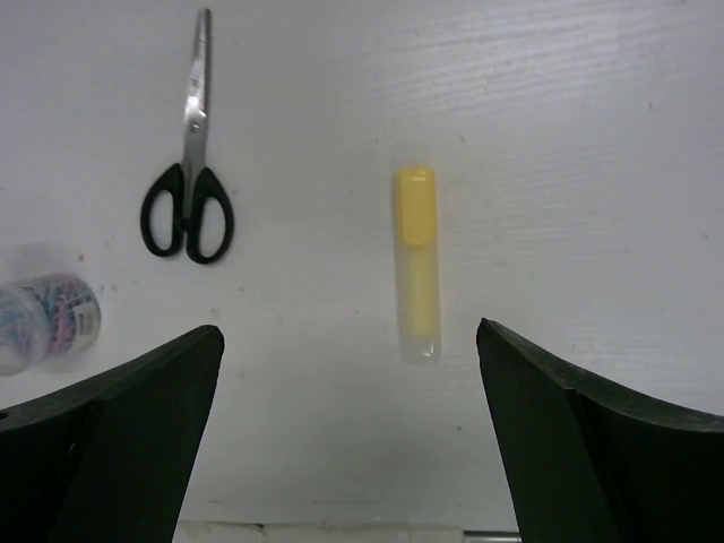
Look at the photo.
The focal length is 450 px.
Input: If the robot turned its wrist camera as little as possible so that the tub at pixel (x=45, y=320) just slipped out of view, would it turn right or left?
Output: right
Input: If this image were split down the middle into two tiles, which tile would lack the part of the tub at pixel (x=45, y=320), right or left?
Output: right
